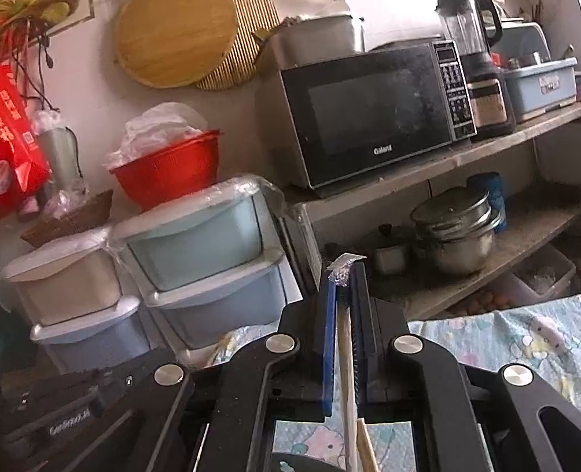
depth at pixel (190, 158) (metres):
0.72
pixel (297, 298) camera distance (metres):
0.85
nearer the camera, pixel (511, 275) or pixel (378, 141):
pixel (378, 141)
pixel (318, 370) distance from lens (metres):
0.08
pixel (257, 87) camera depth (metres):
0.99
dist pixel (115, 57) to pixel (297, 298) (metres):
0.86
pixel (257, 87) to pixel (318, 370) dist (metres):
1.03
